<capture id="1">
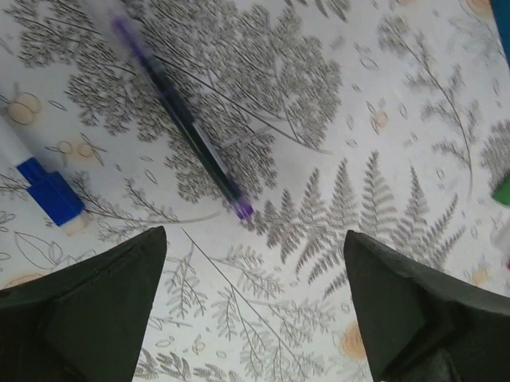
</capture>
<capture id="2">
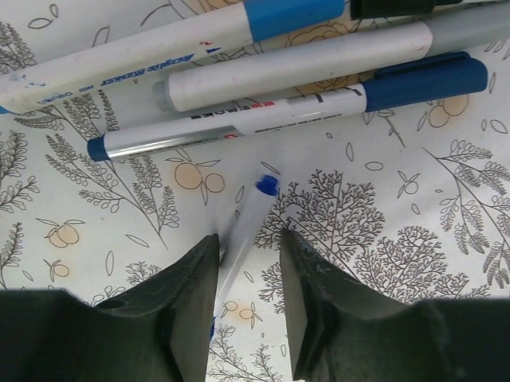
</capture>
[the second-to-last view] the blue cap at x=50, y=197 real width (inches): 0.6
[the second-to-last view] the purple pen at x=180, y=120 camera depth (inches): 6.5
